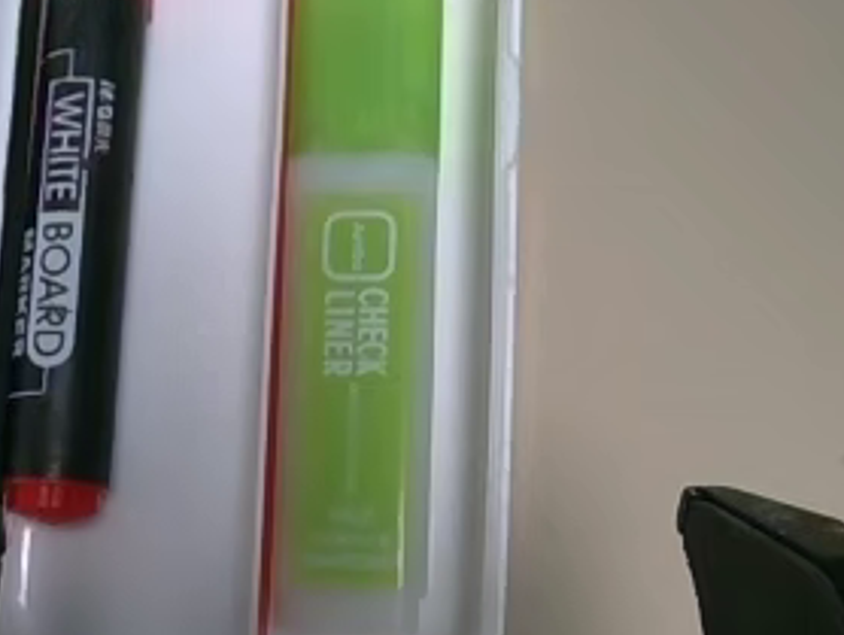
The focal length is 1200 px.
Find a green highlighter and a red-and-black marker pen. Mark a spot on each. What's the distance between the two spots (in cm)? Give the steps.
Green highlighter: pixel (362, 174), depth ≈ 19.6 cm
Red-and-black marker pen: pixel (65, 341), depth ≈ 19.5 cm
Gap in the image plane ≈ 5.6 cm
Depth gap = 19.6 - 19.5 = 0.1 cm
Total distance = √(gap in the image plane² + depth gap²) = √(5.6² + 0.1²) = 5.6 cm
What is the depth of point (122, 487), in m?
0.202
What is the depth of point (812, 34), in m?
0.203
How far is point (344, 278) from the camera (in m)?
0.194
